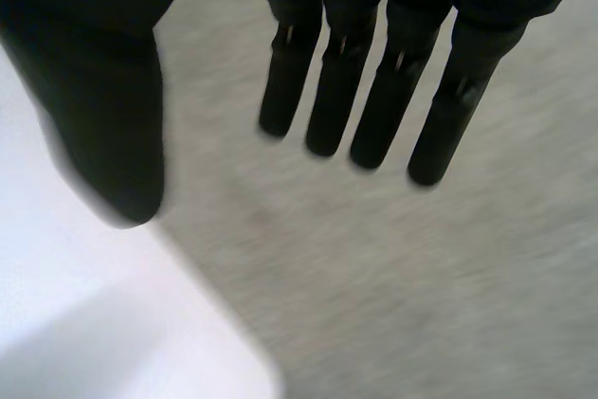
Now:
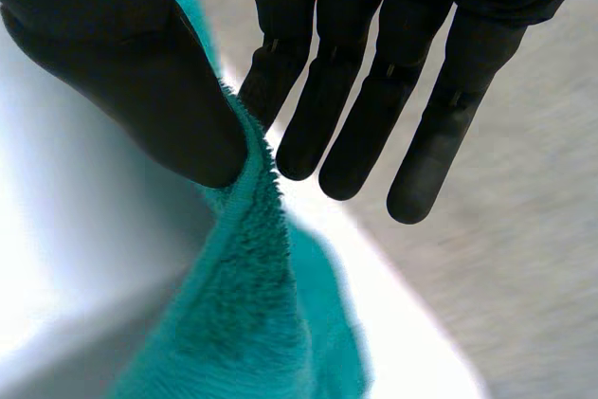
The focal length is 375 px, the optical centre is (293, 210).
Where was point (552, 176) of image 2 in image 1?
[328, 183]
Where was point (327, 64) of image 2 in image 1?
moved
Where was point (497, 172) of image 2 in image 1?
[285, 179]
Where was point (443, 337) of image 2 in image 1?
[243, 335]
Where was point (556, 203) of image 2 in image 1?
[331, 207]
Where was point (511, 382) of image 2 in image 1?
[302, 368]
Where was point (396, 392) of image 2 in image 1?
[174, 397]
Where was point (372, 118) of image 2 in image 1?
moved
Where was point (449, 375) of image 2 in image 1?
[243, 371]
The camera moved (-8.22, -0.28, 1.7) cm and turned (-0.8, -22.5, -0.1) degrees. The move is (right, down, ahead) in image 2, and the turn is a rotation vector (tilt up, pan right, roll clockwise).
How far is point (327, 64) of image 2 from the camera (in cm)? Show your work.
Same point in image 1: it moved, so can't triangulate
Depth by eye ≈ 13.4 cm
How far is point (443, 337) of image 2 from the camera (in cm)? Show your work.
Same point in image 1: (243, 335)
Lens distortion: small
With the camera's turn undone = (243, 335) rotated by (0.8, 22.5, 0.1) degrees = (392, 332)
Disparity in x = 392 − 443 = -51 px
Pixels from centre = 392 − 293 = 99 px
Depth = (focal length × move right − pixels from centre × move ahead) ÷ disparity = (375 × (-8.22) − 99 × 1.7) ÷ (-51) = (-3082.5 − 168.3) ÷ (-51) = -3250.8 ÷ (-51) = 63.7 cm
